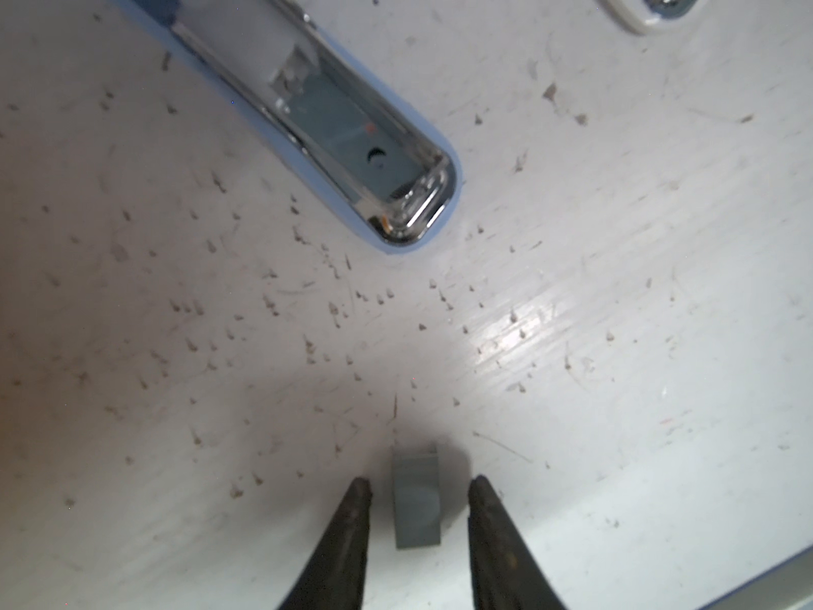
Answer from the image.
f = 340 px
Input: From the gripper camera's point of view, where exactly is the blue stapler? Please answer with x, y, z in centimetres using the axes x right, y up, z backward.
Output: (-1.2, 2.8, -6.8)
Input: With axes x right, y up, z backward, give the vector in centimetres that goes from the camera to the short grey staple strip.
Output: (0.0, -5.2, -9.3)
